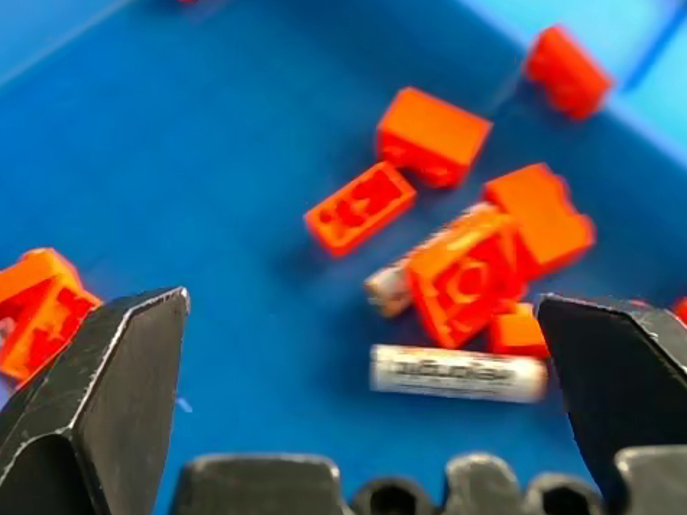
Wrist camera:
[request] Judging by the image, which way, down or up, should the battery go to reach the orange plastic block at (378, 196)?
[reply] Up
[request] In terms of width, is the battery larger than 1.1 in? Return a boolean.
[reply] False
